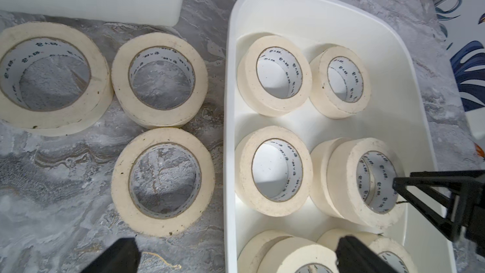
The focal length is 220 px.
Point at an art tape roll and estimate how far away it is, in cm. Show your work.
Pixel: (30, 42)
Edge pixels: (32, 22), (51, 135)
Size in pixels = sqrt((51 - 32)**2 + (135 - 22)**2) = 115 px
True size ~ 11.8 cm
Depth = focal length * true size / size in pixels = 220 * 11.8 / 115 = 22.6 cm
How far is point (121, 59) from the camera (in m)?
0.26
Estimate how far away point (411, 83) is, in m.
0.36
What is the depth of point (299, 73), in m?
0.35
